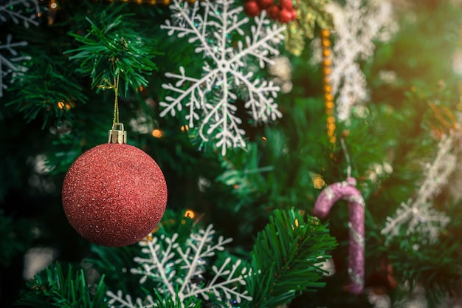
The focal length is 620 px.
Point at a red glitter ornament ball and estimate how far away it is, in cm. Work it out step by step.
Position in the image: (114, 194)
Edge pixels: (63, 208), (164, 180)
Size in the image = sqrt((164 - 63)^2 + (208 - 180)^2) = 105 px
True size ≈ 6.2 cm
Depth = focal length * true size / size in the image = 620 * 6.2 / 105 = 36.6 cm
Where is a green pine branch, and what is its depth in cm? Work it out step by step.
Position in the image: (114, 51)
Edge pixels: (69, 33), (157, 68)
Size in the image = sqrt((157 - 69)^2 + (68 - 33)^2) = 95 px
True size ≈ 5.8 cm
Depth = focal length * true size / size in the image = 620 * 5.8 / 95 = 37.9 cm
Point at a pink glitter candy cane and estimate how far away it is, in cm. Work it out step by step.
Position in the image: (353, 224)
Edge pixels: (337, 183), (361, 292)
Size in the image = sqrt((361 - 337)^2 + (292 - 183)^2) = 112 px
True size ≈ 8.1 cm
Depth = focal length * true size / size in the image = 620 * 8.1 / 112 = 44.8 cm
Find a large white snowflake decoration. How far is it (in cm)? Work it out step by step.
Position in the image: (423, 201)
Edge pixels: (408, 235), (454, 136)
Size in the image = sqrt((454 - 408)^2 + (235 - 136)^2) = 109 px
True size ≈ 8.6 cm
Depth = focal length * true size / size in the image = 620 * 8.6 / 109 = 48.9 cm
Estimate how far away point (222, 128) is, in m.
0.42
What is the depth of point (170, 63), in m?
0.44
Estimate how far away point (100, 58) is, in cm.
37.1
